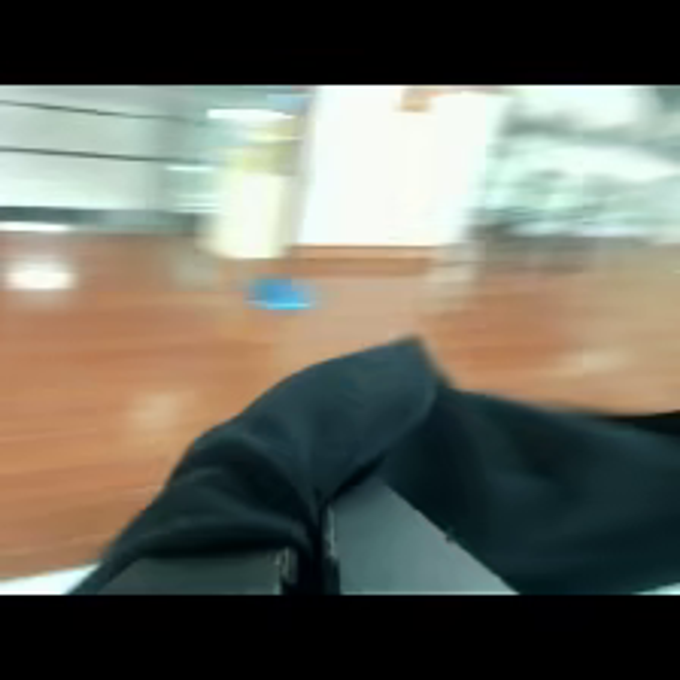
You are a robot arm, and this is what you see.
Taking depth into account, what's the distance between the point at 311,268 and the point at 271,289? Report lengths in m. About 0.15 m apart.
What distance is the point at 332,326 from the camera at? Report lengths in m. About 1.30 m from the camera.
distance from camera to the point at 526,262? Report lengths in m. Somewhere near 1.76 m.
Distance of the point at 311,268 from the lens? Report lengths in m. Approximately 1.48 m.
